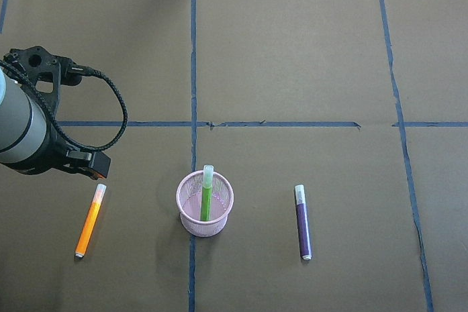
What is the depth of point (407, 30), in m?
0.977
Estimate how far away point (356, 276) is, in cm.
79.7
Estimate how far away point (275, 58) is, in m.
0.951
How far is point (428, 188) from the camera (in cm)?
85.7
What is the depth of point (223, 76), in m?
0.939
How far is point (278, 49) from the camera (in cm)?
96.3
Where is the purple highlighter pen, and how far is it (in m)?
(300, 190), 0.852 m
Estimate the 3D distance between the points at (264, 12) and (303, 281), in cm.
56.3
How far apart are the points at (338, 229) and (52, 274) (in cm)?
50.0
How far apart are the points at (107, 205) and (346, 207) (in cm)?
42.6
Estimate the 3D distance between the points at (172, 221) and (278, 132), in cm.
26.4
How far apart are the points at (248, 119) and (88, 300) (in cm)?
43.9
